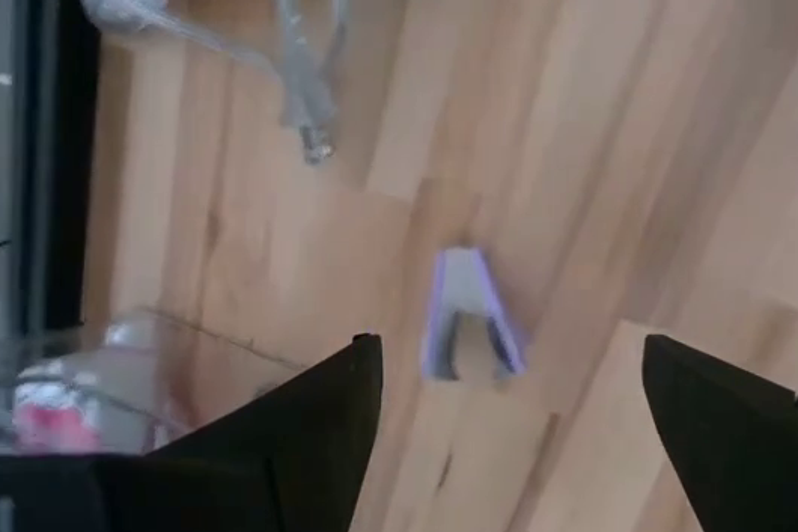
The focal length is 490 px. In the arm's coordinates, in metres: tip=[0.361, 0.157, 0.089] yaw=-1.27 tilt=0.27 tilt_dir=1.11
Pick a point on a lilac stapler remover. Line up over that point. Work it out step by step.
Lilac stapler remover: pixel (472, 315)
Where the gripper would land: (545, 284)
Offset right in the image ≈ -0.029 m
Offset up in the image ≈ -0.012 m
Image right, in the arm's axes = (cos(yaw), sin(yaw)) = (cos(-1.27), sin(-1.27)) = (0.296, -0.955)
Image up, in the arm's axes = (-sin(yaw), cos(yaw)) = (0.955, 0.296)
Move = offset right × image right + offset up × image up = -0.029 × (0.296, -0.955) + (-0.012) × (0.955, 0.296) = (-0.020, 0.024) m
Goal = tip + move = (0.361, 0.157) + (-0.020, 0.024) = (0.341, 0.181) m
Distance to move = √((-0.020)² + 0.024²) = 0.031 m
Lined up already (within 0.02 m)? 0.031 ≥ 0.02, so no
